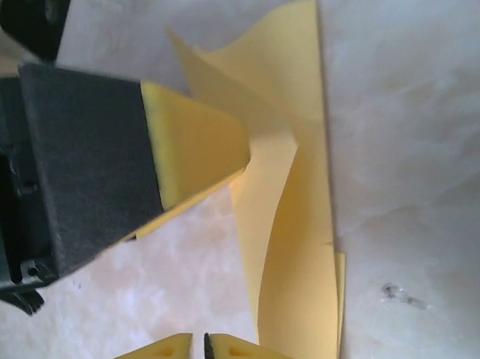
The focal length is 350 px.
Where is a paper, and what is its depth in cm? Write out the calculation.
Pixel: (263, 79)
Endpoints: (247, 33), (337, 354)
Size in the image = sqrt((337 - 247)**2 + (354 - 33)**2) = 333 px
Physical size ~ 14.5 cm
Depth = focal length * physical size / size in the image = 350 * 14.5 / 333 = 15.2 cm
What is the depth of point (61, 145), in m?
0.095
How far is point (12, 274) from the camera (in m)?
0.104
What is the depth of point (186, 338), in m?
0.086
